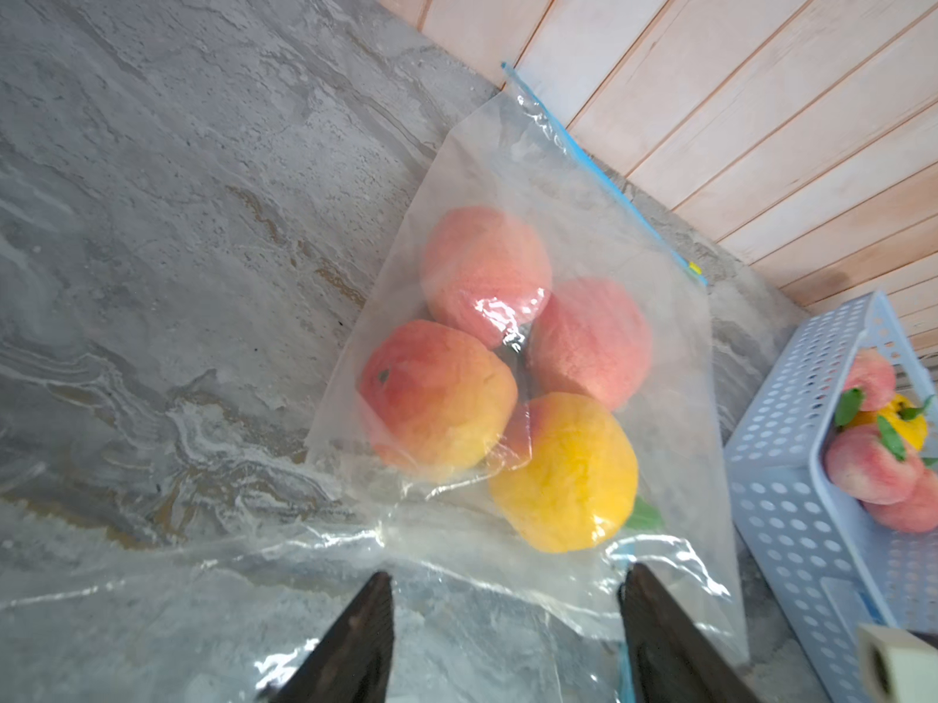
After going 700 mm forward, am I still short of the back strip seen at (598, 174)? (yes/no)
No
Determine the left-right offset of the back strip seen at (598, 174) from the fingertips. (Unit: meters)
From here, 0.078 m right.
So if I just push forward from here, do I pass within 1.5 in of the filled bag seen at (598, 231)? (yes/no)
No
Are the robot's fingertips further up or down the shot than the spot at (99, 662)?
In the shot, the robot's fingertips appear further up.
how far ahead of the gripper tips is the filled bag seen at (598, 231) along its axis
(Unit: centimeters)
28.3 cm.
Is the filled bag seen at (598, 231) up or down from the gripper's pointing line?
Move up.
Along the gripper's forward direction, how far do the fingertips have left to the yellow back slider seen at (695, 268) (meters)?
About 0.336 m along the axis.
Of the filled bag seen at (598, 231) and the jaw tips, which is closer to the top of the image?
The filled bag seen at (598, 231) is nearer the top of the image than the jaw tips.
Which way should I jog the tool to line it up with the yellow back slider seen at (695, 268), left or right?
My answer: right.
